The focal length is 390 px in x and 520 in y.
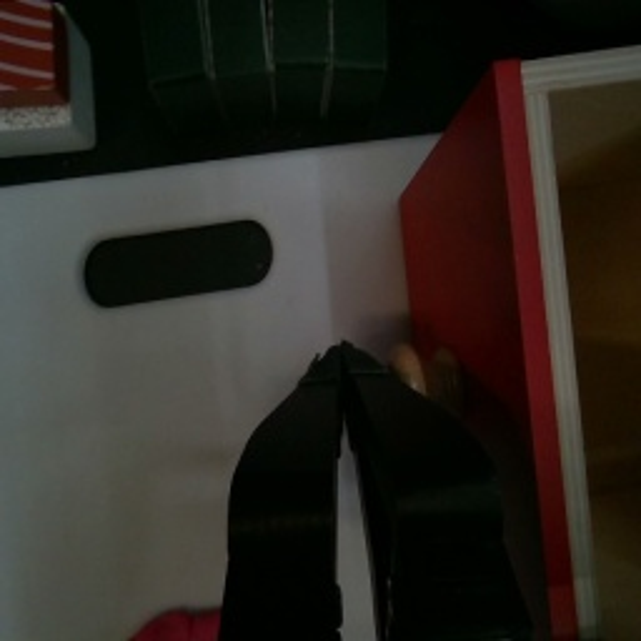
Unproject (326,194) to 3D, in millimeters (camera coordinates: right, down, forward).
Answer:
(4, -46, 189)

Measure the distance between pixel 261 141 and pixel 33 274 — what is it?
0.375 feet

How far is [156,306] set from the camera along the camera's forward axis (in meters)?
0.181

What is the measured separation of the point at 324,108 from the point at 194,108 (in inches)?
2.28

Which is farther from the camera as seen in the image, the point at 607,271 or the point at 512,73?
the point at 607,271

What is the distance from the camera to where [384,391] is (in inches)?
4.07

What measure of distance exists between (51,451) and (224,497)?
79 mm

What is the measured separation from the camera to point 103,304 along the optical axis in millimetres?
179

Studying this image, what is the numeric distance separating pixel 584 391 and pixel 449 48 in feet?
0.470

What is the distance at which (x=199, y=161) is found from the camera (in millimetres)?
186

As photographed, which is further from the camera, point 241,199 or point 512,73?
point 241,199

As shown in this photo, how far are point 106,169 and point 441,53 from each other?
17.0cm

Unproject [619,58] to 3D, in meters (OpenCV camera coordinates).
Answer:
(0.081, -0.053, 0.104)

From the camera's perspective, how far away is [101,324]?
0.587ft

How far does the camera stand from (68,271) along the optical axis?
0.179 metres

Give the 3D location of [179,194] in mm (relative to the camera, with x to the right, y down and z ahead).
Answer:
(-65, -45, 184)

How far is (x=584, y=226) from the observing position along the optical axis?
186 mm

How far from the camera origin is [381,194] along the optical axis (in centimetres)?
19.1

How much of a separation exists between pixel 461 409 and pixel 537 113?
0.232 ft

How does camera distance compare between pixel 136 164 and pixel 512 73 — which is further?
pixel 136 164

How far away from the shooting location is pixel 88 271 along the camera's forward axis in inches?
7.06
